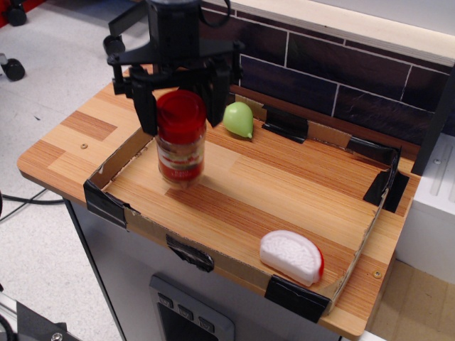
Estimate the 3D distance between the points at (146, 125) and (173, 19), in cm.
8.7
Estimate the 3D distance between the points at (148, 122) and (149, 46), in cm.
5.9
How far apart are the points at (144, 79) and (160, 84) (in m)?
0.012
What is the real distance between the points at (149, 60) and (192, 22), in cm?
4.2
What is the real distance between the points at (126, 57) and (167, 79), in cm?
3.4
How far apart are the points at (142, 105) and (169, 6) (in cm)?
8.0
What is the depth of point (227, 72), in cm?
33.5
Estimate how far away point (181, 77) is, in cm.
33.7
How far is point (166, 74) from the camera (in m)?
0.338
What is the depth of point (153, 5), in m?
0.286
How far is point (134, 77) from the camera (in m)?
0.324
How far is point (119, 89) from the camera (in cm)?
32.9
